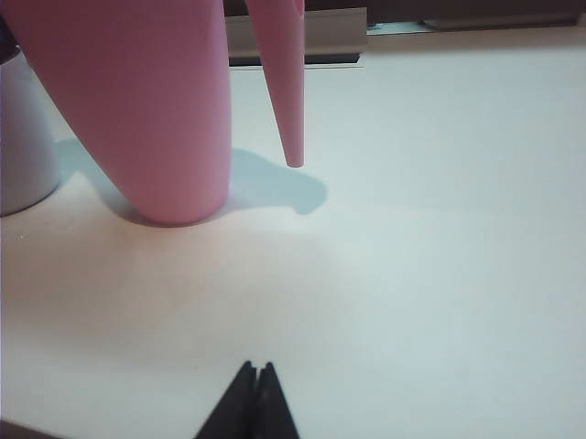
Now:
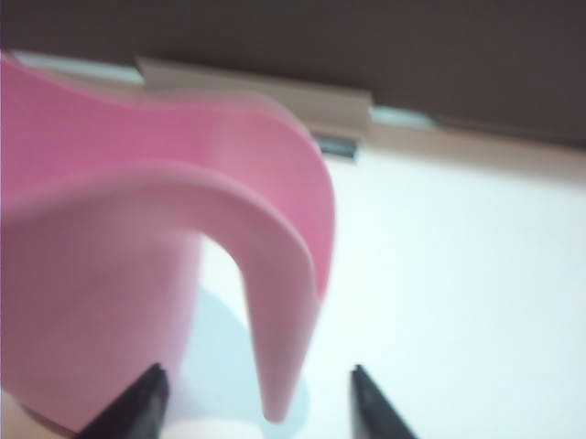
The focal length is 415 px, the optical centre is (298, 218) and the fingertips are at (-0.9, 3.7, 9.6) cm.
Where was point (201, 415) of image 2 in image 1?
[247, 206]
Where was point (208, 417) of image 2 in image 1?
[252, 206]
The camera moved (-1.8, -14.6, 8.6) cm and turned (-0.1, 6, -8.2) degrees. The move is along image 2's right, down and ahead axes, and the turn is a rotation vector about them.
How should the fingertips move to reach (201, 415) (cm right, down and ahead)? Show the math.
In image 1: (247, 206)
Lens distortion: small
With the camera's turn undone = (247, 206) rotated by (0.1, -6, 8.2) degrees = (205, 195)
Disparity in y = 195 - 415 = -220 px
Pixels from centre = 195 - 218 = -23 px
Depth = (focal length · move down - pixels from centre · move ahead) / disparity = (415 · (-14.6) - (-23) · 8.6) / (-220) = (-6059 - (-197.8)) / (-220) = -5861.2 / (-220) = 26.6 cm
Right of the camera = (x - centre x) · depth / focal length = (201 - 298) · 26.6 / 415 = -6.2 cm
Down from the camera = (y - centre y) · depth / focal length = (415 - 218) · 26.6 / 415 = 12.6 cm
Offset = (right, down, depth) - fingertips = (-6.2, 12.6, 26.6) - (-0.9, 3.7, 9.6) = (-5.3, 8.9, 17.0) cm
Between the fingers? no
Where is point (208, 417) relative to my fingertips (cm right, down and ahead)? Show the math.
In image 1: (252, 206)
Lens distortion: small
With the camera's turn undone = (252, 206) rotated by (0.1, -6, 8.2) degrees = (210, 195)
Disparity in y = 195 - 417 = -222 px
Pixels from centre = 195 - 218 = -23 px
Depth = (focal length · move down - pixels from centre · move ahead) / disparity = (415 · (-14.6) - (-23) · 8.6) / (-222) = (-6059 - (-197.8)) / (-222) = -5861.2 / (-222) = 26.4 cm
Right of the camera = (x - centre x) · depth / focal length = (208 - 298) · 26.4 / 415 = -5.7 cm
Down from the camera = (y - centre y) · depth / focal length = (417 - 218) · 26.4 / 415 = 12.7 cm
Offset = (right, down, depth) - fingertips = (-5.7, 12.7, 26.4) - (-0.9, 3.7, 9.6) = (-4.8, 9.0, 16.8) cm
Between the fingers? no
